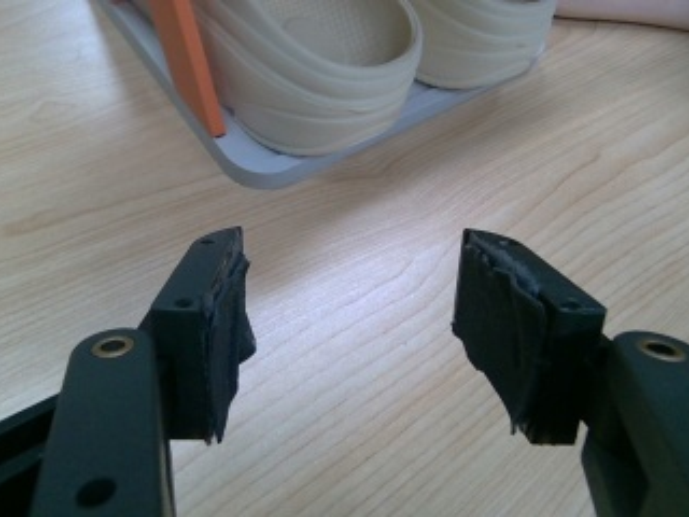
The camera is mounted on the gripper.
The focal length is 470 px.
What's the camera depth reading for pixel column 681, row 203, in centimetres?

29.4 cm

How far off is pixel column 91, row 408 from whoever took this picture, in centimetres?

5.6 cm

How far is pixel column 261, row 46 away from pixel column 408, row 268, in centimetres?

11.5 cm

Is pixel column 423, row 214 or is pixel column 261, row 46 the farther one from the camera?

pixel column 423, row 214

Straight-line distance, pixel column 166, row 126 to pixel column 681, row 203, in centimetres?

29.9 cm

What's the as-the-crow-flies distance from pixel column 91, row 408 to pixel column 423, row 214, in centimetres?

20.0 cm

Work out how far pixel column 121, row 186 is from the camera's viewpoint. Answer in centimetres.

20.2 cm

